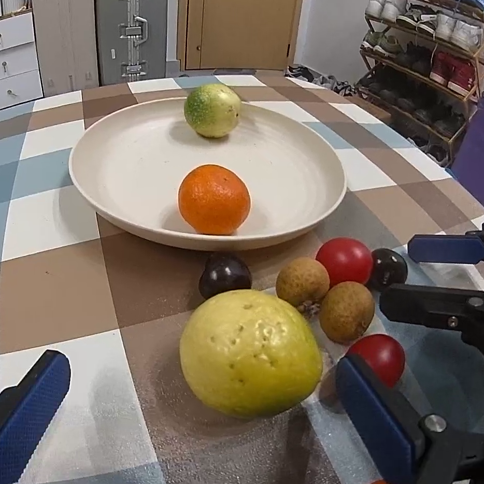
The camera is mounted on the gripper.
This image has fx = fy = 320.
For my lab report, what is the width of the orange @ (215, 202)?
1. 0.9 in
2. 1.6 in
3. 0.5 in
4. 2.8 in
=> 2
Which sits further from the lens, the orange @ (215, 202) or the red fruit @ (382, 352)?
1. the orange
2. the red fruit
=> 1
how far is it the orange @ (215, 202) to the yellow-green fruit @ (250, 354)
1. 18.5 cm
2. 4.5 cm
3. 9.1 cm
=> 3
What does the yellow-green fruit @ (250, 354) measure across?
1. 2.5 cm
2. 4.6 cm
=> 2
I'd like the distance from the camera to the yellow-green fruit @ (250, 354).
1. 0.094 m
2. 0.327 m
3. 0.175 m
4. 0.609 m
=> 1
